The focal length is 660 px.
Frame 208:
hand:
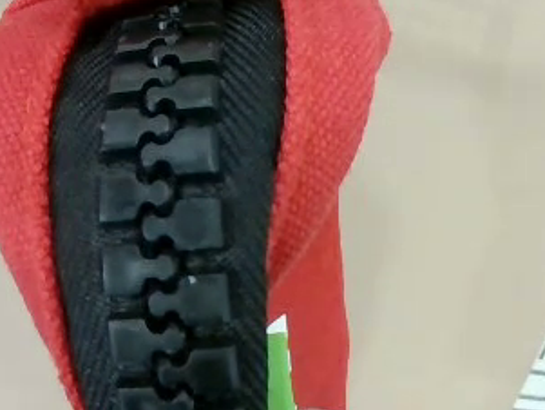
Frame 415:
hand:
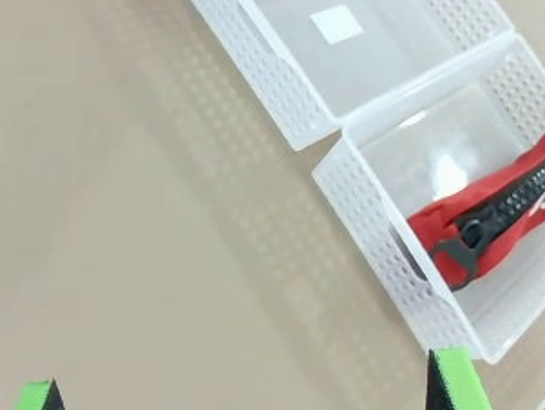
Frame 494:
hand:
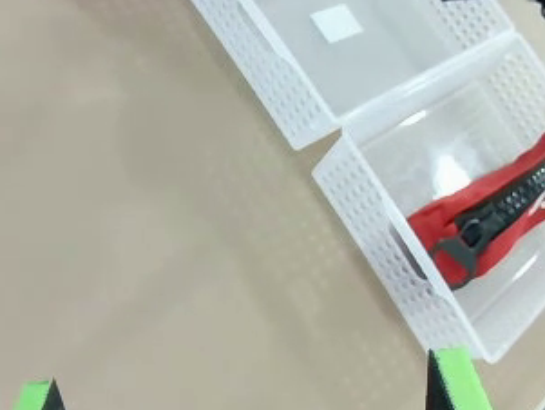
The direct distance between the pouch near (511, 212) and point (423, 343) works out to 131 mm.
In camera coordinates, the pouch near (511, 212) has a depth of 507 mm.
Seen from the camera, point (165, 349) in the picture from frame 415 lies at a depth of 447 mm.
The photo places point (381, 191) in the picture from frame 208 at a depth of 390 mm.
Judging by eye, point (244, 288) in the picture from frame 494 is 490 mm from the camera.
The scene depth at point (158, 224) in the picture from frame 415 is 478 mm.
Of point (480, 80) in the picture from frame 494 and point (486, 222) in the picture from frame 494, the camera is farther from point (480, 80) in the picture from frame 494.
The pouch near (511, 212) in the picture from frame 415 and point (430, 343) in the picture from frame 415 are 126 mm apart.
